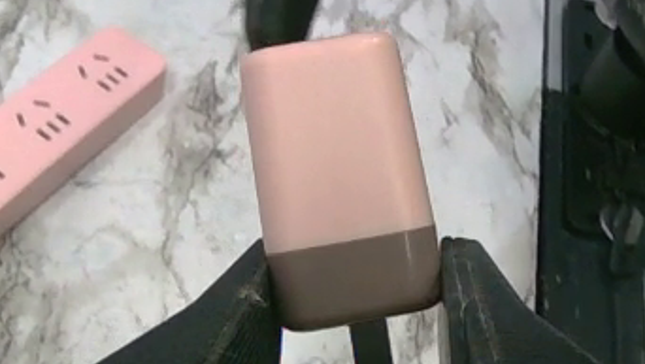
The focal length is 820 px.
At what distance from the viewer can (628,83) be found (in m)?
0.47

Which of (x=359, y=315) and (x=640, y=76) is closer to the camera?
(x=359, y=315)

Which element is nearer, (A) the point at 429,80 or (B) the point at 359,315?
(B) the point at 359,315

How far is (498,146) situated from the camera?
1.633 feet

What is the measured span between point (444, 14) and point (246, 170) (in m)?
0.19

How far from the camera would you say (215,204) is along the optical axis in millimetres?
443

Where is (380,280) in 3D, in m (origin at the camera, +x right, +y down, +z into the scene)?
(0.009, 0.015, 0.125)

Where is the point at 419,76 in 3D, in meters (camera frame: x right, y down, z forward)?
(0.063, -0.068, 0.517)

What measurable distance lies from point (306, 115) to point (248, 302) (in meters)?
0.03

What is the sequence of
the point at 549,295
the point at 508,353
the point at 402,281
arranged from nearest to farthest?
the point at 508,353, the point at 402,281, the point at 549,295

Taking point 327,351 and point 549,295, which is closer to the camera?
point 327,351

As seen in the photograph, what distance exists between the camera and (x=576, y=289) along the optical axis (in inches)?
17.64

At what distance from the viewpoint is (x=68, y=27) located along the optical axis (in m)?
0.49

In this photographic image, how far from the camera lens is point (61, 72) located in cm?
43.7

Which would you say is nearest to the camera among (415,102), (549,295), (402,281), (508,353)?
(508,353)

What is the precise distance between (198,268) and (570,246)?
0.21 meters

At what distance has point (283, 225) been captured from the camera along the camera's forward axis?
126 millimetres

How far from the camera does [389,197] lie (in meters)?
0.12

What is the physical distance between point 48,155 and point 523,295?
257 millimetres

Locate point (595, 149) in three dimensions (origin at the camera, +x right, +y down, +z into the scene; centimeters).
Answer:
(17.1, -2.0, 49.7)

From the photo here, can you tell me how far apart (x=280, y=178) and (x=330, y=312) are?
0.072ft

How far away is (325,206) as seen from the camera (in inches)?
4.93

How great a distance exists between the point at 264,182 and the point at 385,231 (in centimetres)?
2.0
